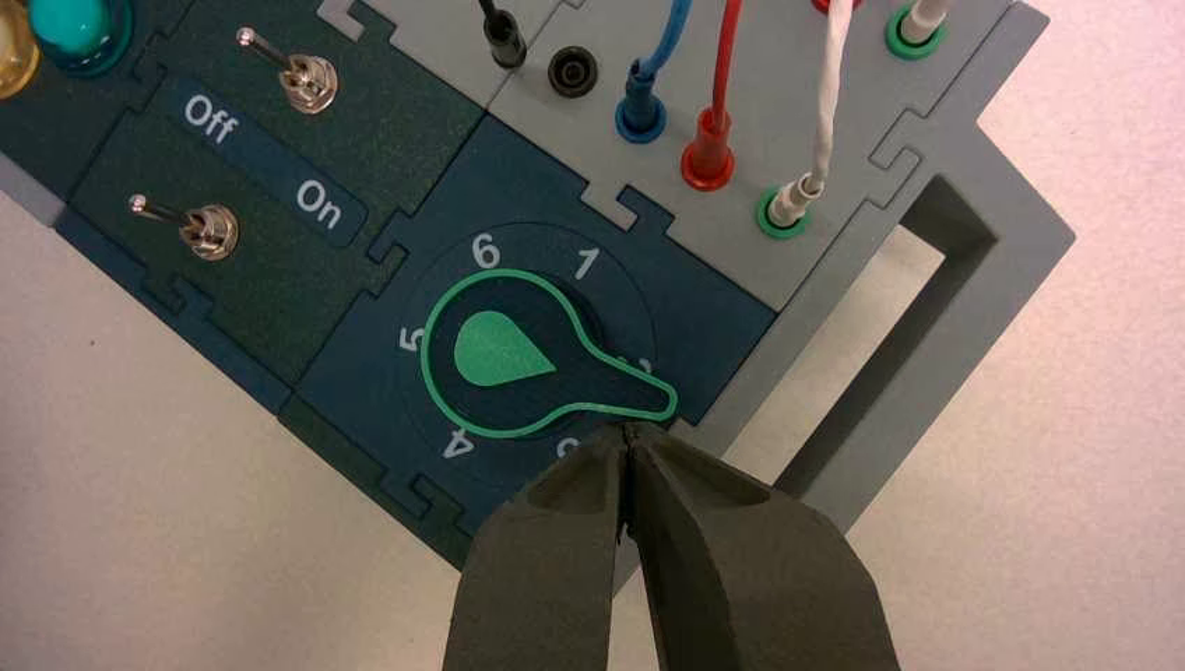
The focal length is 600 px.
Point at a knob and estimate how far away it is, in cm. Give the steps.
Pixel: (521, 354)
Opposite edges: (536, 275), (553, 422)
Size in the image = sqrt((553 - 536)**2 + (422 - 275)**2) = 148 px
True size ~ 3.7 cm
Distance = focal length * true size / size in the image = 600 * 3.7 / 148 = 15.0 cm
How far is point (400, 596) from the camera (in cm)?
26.2
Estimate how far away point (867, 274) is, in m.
0.234
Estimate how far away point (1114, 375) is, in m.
0.220
